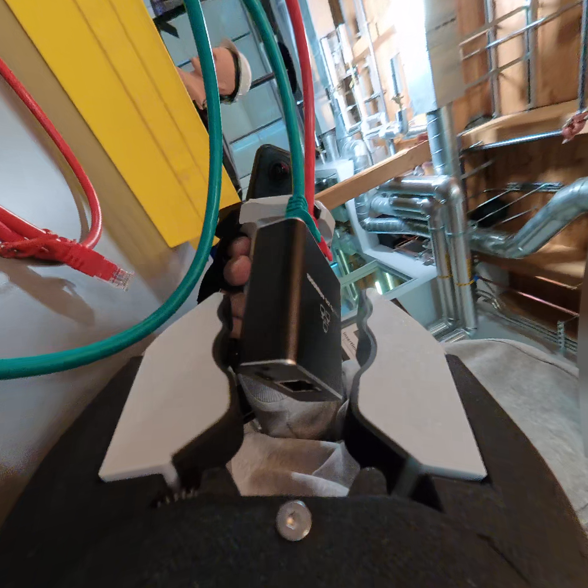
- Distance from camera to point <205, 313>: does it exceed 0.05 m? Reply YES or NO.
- YES
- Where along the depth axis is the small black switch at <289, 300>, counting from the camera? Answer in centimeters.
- about 10.8 cm
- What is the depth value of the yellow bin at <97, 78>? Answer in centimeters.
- about 29.9 cm
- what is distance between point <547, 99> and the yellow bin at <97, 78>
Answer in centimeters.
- about 340.0 cm
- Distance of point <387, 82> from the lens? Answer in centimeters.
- about 381.9 cm
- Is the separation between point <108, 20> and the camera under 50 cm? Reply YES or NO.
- YES
